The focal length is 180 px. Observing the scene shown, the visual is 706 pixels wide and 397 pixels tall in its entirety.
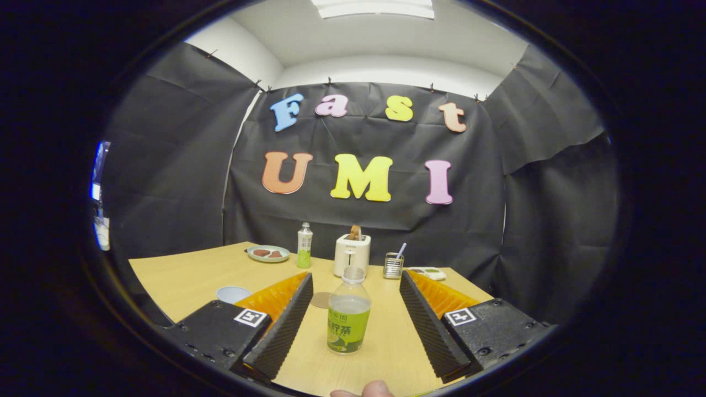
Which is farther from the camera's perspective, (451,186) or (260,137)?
(260,137)

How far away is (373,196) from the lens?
0.922 meters

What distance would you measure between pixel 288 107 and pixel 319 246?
3.586 ft

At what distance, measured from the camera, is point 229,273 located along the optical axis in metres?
0.412

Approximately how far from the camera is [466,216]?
33.18 inches

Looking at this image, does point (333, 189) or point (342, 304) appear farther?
point (333, 189)

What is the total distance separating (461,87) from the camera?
944 mm

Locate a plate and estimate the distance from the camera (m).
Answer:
(268,253), 0.691 m

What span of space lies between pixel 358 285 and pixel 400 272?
18.70 inches

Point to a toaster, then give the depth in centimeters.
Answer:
(352, 254), 59.5 centimeters

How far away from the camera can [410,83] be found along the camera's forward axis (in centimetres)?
98.7

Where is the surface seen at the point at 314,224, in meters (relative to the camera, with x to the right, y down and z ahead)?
(-0.228, 0.136, 0.909)

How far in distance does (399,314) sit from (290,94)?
5.164 feet

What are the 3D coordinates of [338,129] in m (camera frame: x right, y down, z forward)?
(-0.114, -0.495, 0.977)

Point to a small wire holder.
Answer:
(393, 266)

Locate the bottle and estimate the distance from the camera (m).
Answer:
(348, 310), 0.187 m

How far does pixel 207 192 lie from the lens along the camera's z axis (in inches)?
31.06

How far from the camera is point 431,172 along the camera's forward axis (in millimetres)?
895

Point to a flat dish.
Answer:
(427, 272)

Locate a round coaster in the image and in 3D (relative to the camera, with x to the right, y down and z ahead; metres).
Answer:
[320,300], at (-0.100, 0.303, 0.400)

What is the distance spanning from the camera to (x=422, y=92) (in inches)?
37.97

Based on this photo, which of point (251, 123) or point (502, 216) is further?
point (251, 123)

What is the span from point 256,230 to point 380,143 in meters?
0.930
